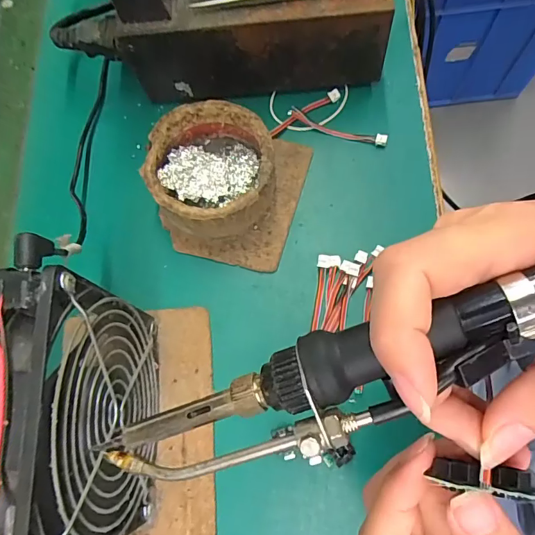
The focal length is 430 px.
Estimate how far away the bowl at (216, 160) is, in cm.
29.4
